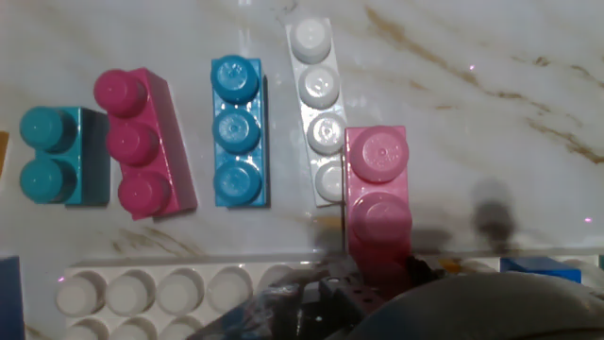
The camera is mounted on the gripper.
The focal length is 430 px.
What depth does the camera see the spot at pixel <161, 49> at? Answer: ~31.0 cm.
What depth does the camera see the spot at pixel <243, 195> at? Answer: ~25.1 cm.
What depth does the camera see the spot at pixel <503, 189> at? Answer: ~30.5 cm.
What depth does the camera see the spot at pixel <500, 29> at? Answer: ~30.7 cm.
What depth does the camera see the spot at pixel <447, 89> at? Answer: ~30.7 cm.
